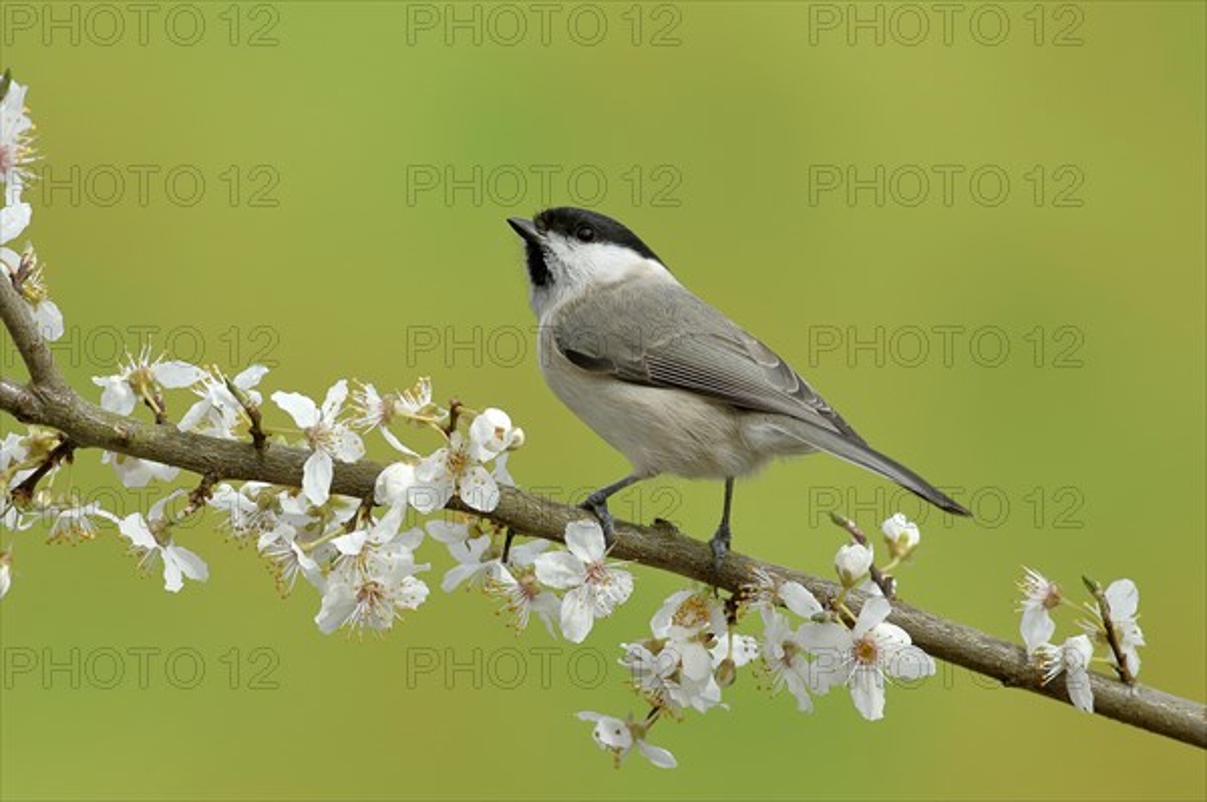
The breadth of the white blossom at x=866, y=656 is about 2.5 cm.
The length of the small bird is about 12.9 cm.
From the viewpoint of this photo, the white blossom at x=866, y=656 is 41.0 cm away.
The scene depth at the small bird is 52.2 cm.
